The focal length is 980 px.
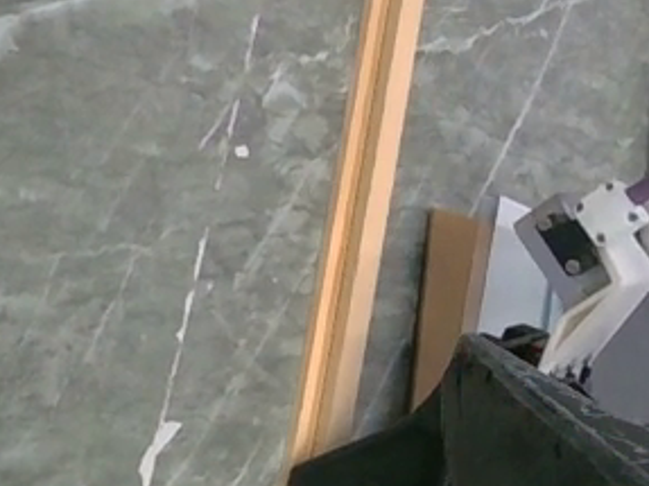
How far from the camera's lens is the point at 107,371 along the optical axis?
0.388 m

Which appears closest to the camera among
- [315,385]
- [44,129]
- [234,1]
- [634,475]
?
[634,475]

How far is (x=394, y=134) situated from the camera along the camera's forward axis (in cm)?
47.2

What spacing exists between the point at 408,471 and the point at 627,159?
1.020 ft

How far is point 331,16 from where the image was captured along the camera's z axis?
463mm

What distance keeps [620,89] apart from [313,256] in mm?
273

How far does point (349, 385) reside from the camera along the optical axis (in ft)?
1.509

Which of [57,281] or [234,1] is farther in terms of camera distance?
[234,1]

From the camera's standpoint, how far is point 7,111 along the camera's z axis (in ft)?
1.159

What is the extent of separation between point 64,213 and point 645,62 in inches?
16.71

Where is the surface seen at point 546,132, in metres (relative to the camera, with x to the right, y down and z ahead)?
(0.125, -0.064, 0.581)

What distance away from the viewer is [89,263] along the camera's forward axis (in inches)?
14.94

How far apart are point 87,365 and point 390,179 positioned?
171 mm

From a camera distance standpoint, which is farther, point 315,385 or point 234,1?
point 315,385

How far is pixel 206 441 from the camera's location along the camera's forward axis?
1.389ft

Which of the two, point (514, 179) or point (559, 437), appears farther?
point (514, 179)

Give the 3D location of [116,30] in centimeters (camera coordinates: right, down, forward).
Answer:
(-8.4, -8.5, 38.4)

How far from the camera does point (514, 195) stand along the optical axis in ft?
1.851

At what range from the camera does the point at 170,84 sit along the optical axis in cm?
40.3

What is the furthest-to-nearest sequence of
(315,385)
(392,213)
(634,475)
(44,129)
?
1. (392,213)
2. (315,385)
3. (44,129)
4. (634,475)

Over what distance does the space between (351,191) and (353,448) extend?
0.121m

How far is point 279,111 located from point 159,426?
150 millimetres

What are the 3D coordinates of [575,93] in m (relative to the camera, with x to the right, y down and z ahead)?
(0.146, -0.089, 0.600)
